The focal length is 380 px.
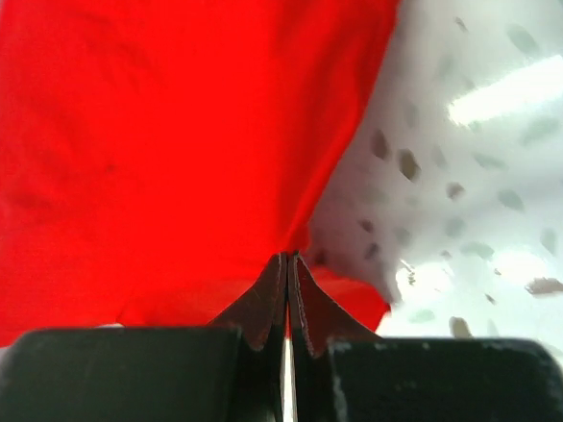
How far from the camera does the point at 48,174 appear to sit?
0.37 m

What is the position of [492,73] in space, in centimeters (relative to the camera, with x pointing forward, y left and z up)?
(21.0, -12.0, 7.8)

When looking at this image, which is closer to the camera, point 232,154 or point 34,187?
point 232,154

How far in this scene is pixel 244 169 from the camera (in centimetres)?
28.3

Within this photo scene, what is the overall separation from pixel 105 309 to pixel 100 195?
0.348 feet

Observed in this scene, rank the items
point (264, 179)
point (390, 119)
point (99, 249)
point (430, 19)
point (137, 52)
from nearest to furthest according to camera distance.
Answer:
point (430, 19) < point (390, 119) < point (264, 179) < point (137, 52) < point (99, 249)

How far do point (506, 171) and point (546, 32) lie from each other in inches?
2.93

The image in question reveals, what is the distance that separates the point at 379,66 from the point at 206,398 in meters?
0.25

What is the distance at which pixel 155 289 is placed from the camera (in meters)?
0.34

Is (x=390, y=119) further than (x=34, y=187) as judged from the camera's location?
No

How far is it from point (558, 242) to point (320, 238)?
0.16 metres

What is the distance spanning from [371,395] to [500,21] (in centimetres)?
23.8

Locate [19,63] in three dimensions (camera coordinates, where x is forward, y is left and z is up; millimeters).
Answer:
(388, 266, 149)

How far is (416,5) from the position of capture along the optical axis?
22.5cm

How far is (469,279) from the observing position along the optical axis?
24.2 cm

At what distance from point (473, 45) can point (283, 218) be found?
0.16 meters

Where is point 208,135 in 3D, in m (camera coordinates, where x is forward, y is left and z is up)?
(0.297, 0.056, 0.059)

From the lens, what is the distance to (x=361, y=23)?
0.23m

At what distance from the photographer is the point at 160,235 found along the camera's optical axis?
331 mm

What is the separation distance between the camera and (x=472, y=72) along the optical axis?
0.709 ft

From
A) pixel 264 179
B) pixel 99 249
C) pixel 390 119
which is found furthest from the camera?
pixel 99 249

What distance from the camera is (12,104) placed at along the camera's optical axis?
0.40 meters

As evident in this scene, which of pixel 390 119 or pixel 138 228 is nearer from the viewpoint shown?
pixel 390 119
